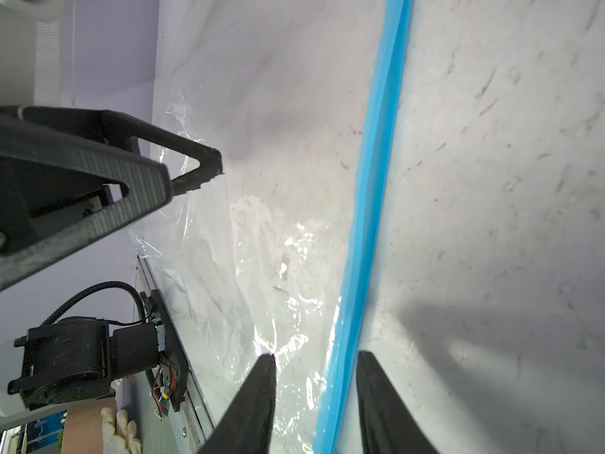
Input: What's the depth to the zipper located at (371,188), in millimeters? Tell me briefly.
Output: The estimated depth of the zipper located at (371,188) from the camera is 116 millimetres.
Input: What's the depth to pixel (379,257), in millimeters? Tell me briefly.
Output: The estimated depth of pixel (379,257) from the camera is 116 millimetres.
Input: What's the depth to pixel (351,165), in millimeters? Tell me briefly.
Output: The estimated depth of pixel (351,165) from the camera is 127 millimetres.
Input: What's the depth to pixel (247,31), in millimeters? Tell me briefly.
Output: The estimated depth of pixel (247,31) from the camera is 211 millimetres.
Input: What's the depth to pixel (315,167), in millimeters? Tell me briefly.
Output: The estimated depth of pixel (315,167) from the camera is 147 millimetres.
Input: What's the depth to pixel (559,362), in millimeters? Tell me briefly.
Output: The estimated depth of pixel (559,362) from the camera is 71 millimetres.
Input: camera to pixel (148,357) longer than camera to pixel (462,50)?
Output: Yep.
